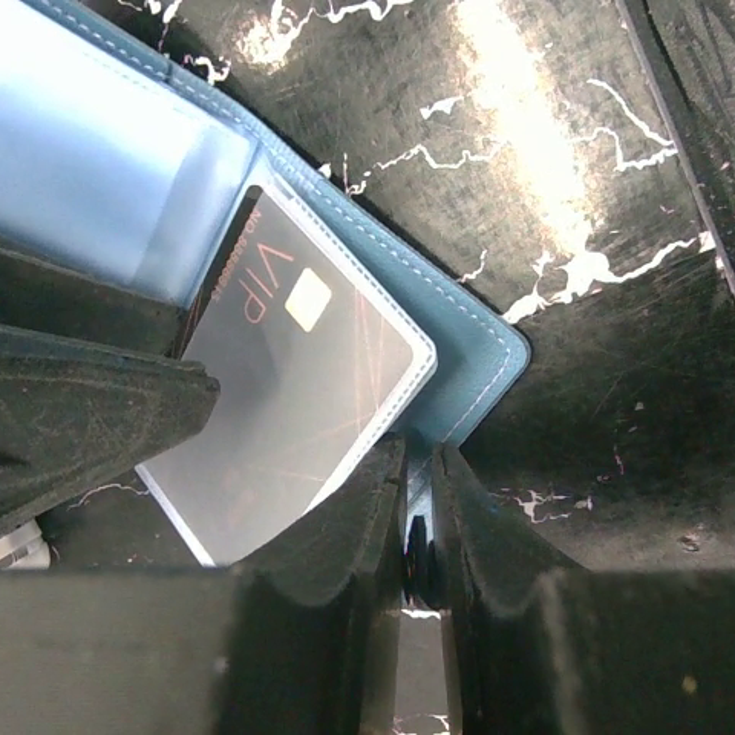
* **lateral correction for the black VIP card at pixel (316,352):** 2 centimeters left
